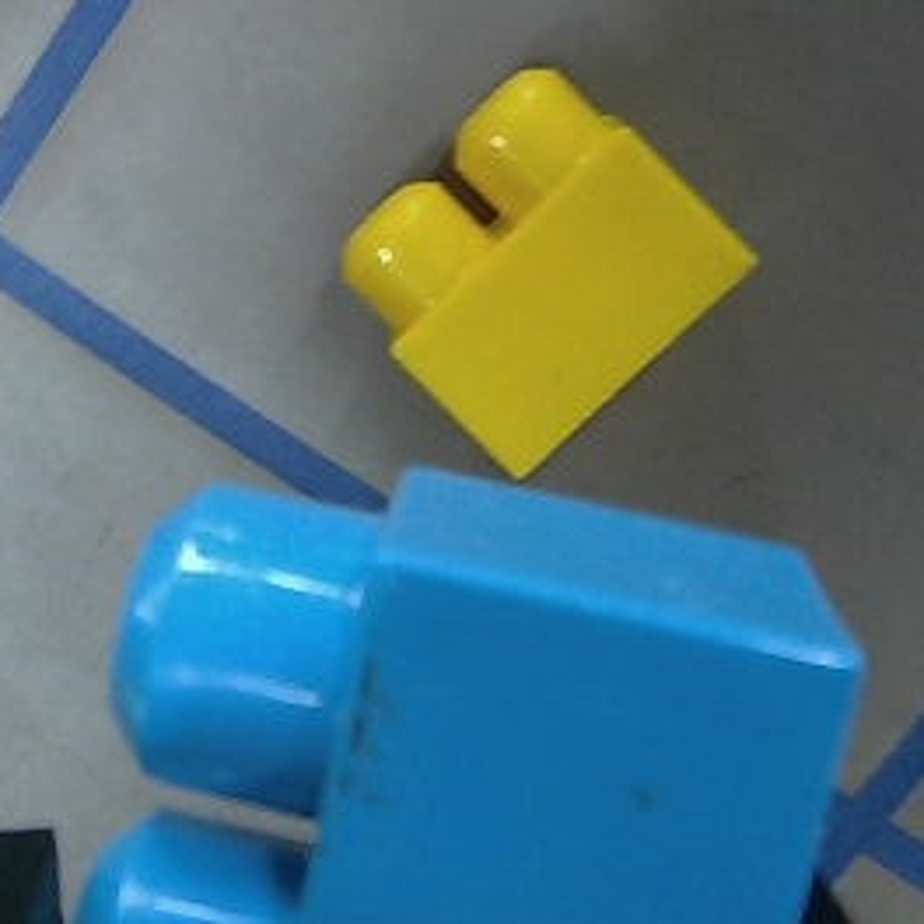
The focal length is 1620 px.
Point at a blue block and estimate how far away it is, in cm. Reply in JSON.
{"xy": [558, 719], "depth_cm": 11.9}
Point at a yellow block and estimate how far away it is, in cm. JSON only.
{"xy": [526, 316], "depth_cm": 31.4}
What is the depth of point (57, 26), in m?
0.341
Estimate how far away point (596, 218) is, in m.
0.309
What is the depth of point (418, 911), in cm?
12.2
